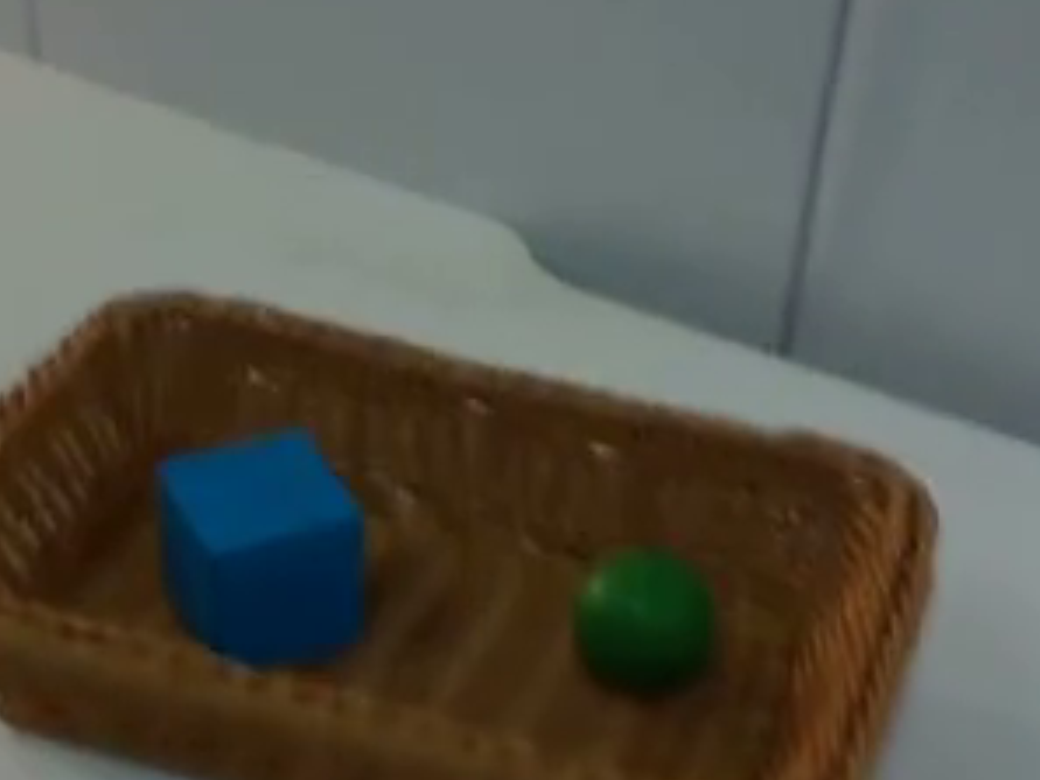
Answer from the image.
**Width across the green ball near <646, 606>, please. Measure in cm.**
4.0 centimeters

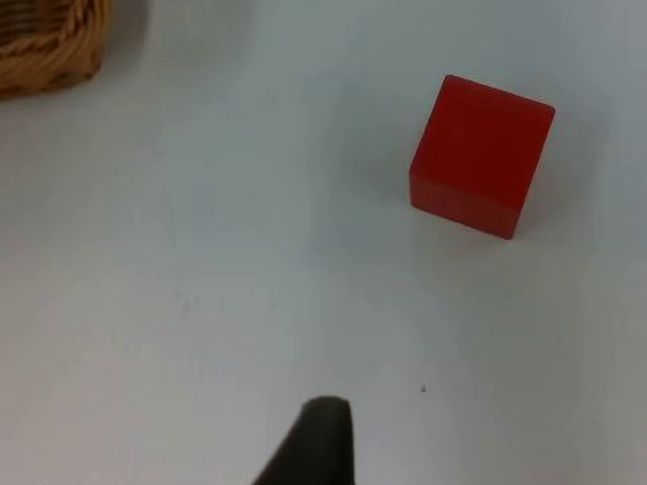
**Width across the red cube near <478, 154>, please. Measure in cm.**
4.7 centimeters

